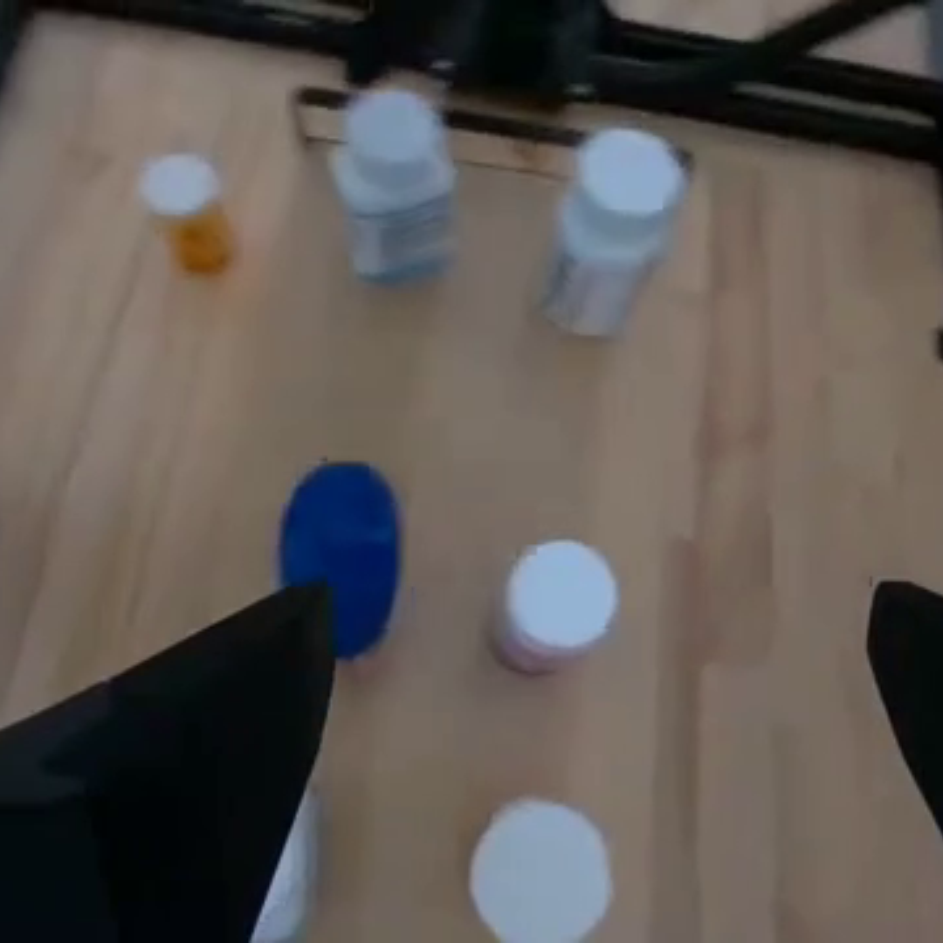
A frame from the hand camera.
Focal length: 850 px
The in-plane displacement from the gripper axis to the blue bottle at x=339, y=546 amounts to 0.077 metres left and 0.059 metres down.
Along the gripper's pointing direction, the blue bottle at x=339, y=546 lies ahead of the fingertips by 0.154 metres.
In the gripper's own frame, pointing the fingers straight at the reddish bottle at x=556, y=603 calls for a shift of 0.006 metres left and 0.084 metres down.
